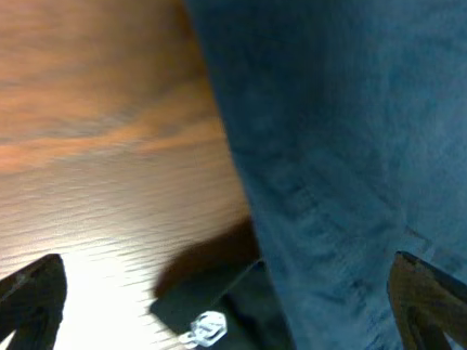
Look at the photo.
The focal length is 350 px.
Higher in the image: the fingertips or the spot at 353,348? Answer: the fingertips
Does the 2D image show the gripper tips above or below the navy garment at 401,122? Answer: below
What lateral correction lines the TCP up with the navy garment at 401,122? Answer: right by 0.097 m
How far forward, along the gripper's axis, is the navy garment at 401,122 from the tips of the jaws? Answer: 0.112 m
